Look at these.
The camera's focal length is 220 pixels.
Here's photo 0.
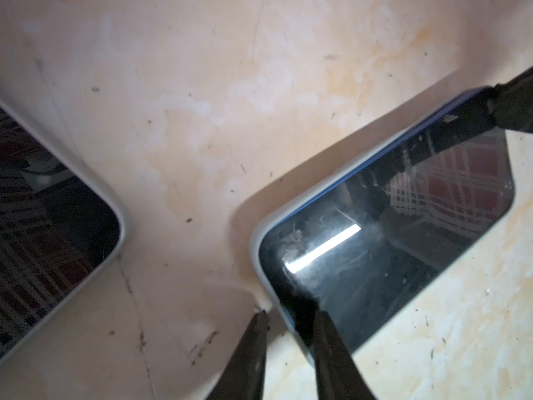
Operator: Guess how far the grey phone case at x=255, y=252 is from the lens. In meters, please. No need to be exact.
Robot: Roughly 0.09 metres from the viewpoint.
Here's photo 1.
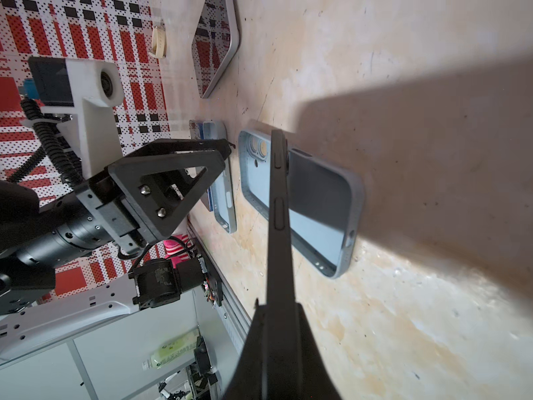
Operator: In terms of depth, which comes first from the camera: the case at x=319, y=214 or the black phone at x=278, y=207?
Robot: It's the black phone.
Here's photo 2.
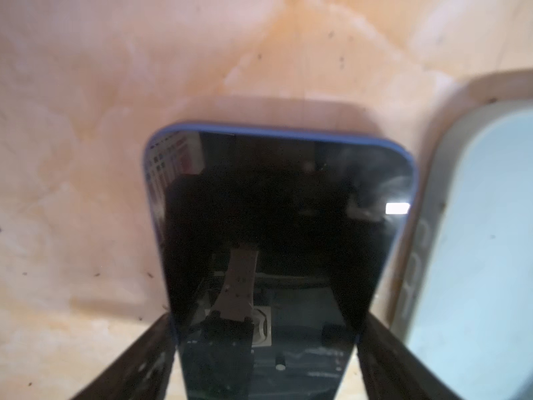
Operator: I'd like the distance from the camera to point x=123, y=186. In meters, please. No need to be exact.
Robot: Close to 0.07 metres.
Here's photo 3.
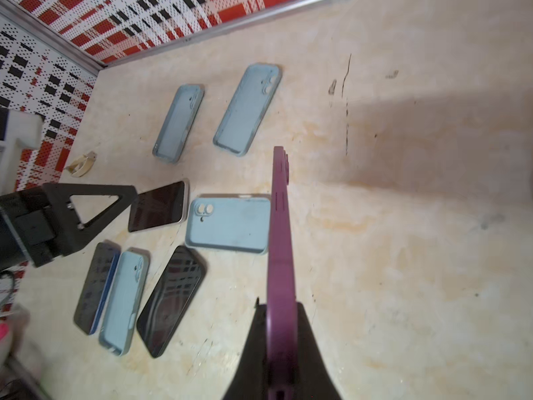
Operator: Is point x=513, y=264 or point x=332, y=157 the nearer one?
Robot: Point x=513, y=264, by the look of it.
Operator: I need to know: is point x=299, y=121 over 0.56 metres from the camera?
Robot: No.
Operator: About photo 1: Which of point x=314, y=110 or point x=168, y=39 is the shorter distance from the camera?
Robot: Point x=314, y=110, by the look of it.
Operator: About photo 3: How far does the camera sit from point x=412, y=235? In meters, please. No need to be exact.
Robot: Somewhere near 0.23 metres.
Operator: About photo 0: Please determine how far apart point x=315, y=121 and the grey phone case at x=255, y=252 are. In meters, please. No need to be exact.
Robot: Around 0.06 metres, point to point.
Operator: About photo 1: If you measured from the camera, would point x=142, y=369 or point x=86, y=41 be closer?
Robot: That would be point x=86, y=41.
